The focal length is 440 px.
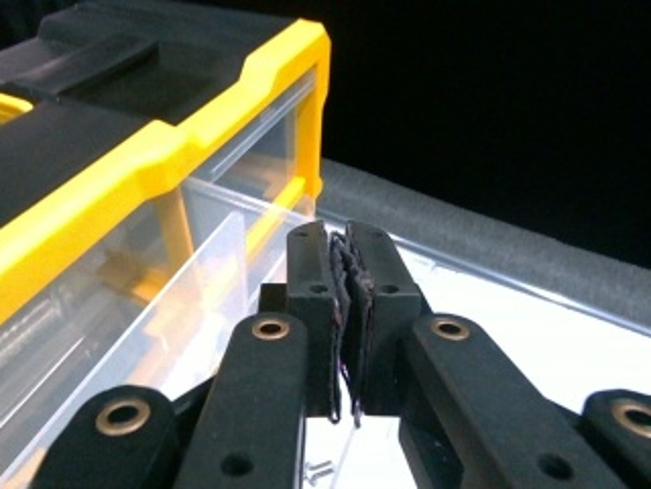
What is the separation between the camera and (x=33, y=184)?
131 millimetres

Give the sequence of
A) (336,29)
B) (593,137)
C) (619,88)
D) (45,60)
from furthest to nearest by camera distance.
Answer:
(336,29)
(593,137)
(619,88)
(45,60)

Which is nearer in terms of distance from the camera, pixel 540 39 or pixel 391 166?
pixel 540 39

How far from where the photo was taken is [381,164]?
58.65 inches

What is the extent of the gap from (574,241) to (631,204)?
186 mm

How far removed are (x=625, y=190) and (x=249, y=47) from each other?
1279mm

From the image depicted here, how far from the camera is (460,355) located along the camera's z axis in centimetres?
6.9

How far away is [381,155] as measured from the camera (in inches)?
57.82

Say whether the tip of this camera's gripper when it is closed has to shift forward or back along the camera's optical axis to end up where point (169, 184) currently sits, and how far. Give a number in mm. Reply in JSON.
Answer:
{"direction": "forward", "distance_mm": 40}

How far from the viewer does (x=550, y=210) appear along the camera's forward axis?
133.0 cm

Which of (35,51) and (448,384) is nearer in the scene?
(448,384)

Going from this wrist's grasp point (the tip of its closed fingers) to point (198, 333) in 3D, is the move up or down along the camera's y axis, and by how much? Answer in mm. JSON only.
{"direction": "down", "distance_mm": 26}

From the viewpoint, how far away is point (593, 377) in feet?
1.521

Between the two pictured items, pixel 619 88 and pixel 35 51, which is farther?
pixel 619 88

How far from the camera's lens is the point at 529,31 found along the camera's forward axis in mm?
1061

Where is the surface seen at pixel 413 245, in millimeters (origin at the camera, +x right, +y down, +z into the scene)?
(265, 3, 1366)

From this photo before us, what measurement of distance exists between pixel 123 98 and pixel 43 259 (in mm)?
94

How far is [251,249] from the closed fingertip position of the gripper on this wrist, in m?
0.068

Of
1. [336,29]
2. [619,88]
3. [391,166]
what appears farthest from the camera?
[391,166]

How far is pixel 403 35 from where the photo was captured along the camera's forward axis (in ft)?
3.911

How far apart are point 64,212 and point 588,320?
547mm

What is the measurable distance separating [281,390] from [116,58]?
0.651 ft

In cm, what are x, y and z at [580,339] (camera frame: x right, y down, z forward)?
(27.4, 10.2, 49.5)

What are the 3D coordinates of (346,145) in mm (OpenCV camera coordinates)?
(69, -334, 1505)

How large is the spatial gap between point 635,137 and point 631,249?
35.6 cm

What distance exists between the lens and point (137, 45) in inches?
8.25

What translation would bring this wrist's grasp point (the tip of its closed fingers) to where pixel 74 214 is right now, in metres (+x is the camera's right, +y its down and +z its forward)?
(-0.075, -0.016, 0.010)
